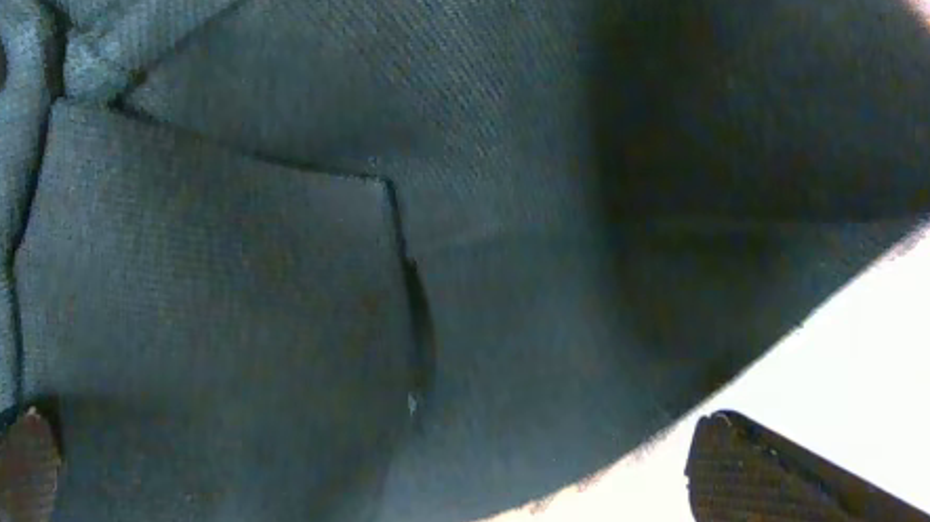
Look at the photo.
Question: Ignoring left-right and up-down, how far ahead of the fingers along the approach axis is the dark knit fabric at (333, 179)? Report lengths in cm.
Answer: The dark knit fabric at (333, 179) lies ahead of the gripper tips, along the gripper axis, by 2.3 centimeters.

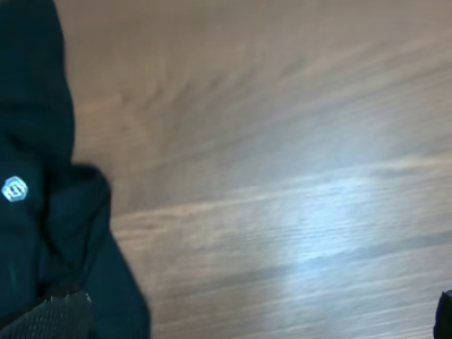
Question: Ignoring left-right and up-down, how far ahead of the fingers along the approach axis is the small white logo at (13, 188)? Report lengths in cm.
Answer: The small white logo at (13, 188) lies ahead of the gripper tips, along the gripper axis, by 18.8 centimeters.

